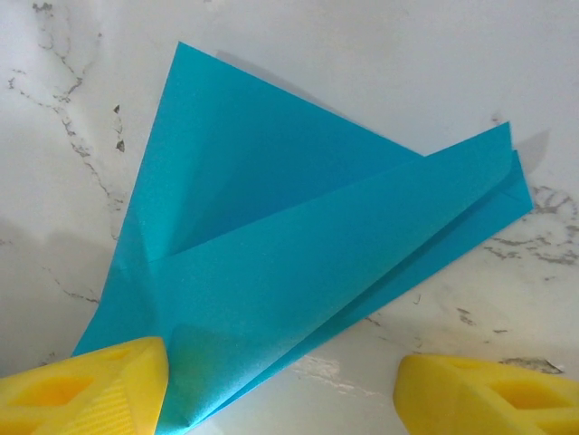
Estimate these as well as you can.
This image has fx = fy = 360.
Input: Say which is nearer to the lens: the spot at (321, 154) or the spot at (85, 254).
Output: Closer: the spot at (321, 154)
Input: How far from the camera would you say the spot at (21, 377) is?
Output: Its depth is about 2.7 inches.
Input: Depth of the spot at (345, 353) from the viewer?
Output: That's 3.6 inches.
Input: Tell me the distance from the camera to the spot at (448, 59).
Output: The depth is 2.9 inches.
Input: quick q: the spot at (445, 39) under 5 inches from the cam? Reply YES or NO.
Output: YES.
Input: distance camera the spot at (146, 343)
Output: Around 3.4 inches.
